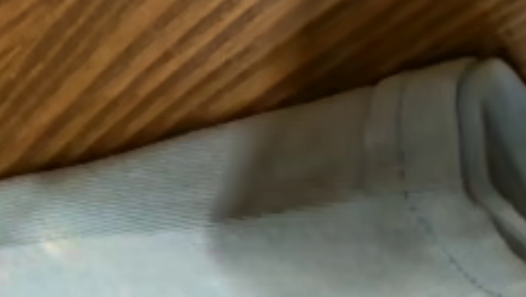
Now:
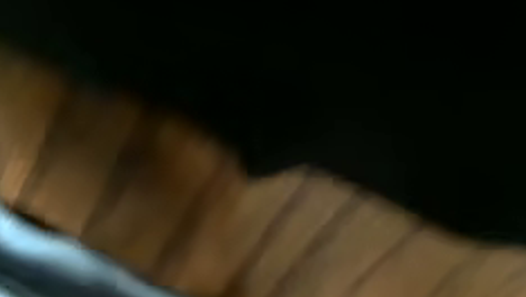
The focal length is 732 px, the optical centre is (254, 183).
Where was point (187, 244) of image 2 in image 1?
out of view
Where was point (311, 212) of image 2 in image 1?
out of view
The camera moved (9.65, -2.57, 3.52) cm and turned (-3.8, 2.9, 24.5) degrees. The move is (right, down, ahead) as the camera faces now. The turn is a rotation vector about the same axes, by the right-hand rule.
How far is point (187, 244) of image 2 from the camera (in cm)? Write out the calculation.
Match in image 1: out of view, so can't triangulate
Depth by eye: about 11.0 cm
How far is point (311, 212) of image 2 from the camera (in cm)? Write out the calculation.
Match in image 1: out of view, so can't triangulate
Depth by eye: about 10.6 cm
